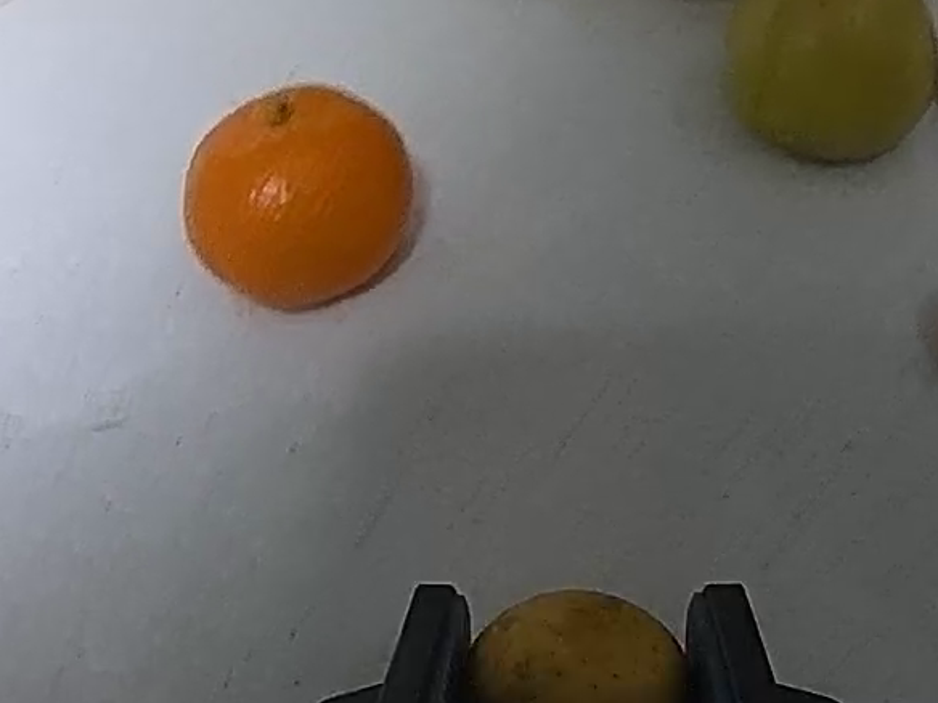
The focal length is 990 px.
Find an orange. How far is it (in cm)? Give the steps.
Position in the image: (297, 195)
Edge pixels: (183, 197), (410, 197)
Apparent span = 410 - 183 = 227 px
Actual span ≈ 4.3 cm
Depth = focal length * actual span / apparent span = 990 * 4.3 / 227 = 18.8 cm
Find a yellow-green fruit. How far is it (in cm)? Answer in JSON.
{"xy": [832, 36], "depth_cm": 19.0}
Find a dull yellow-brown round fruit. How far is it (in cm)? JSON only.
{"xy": [574, 694], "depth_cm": 10.0}
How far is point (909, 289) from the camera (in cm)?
18.9
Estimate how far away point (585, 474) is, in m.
0.165
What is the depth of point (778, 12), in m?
0.193
